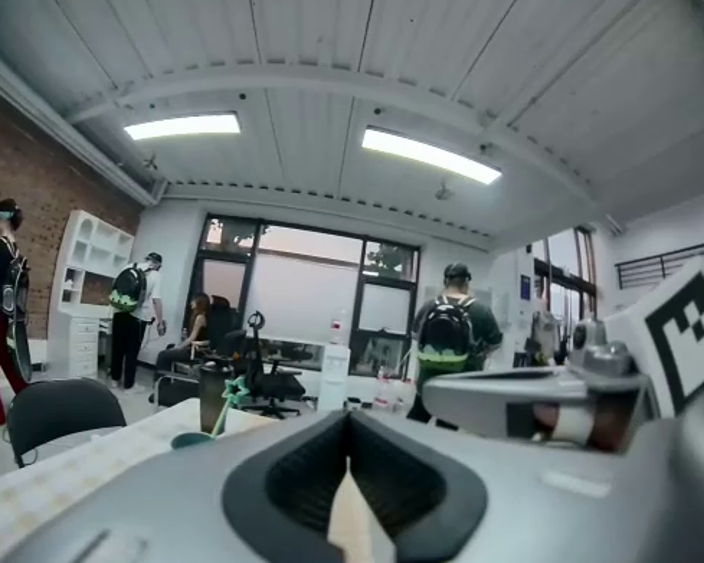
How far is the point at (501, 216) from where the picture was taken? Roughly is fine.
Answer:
I'd say 2.7 meters.
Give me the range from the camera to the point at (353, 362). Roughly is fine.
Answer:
I'd estimate 3.1 meters.
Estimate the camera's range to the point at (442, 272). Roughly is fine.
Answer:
Its depth is about 3.2 meters.
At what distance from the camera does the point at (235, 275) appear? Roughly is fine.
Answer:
3.0 meters, roughly.
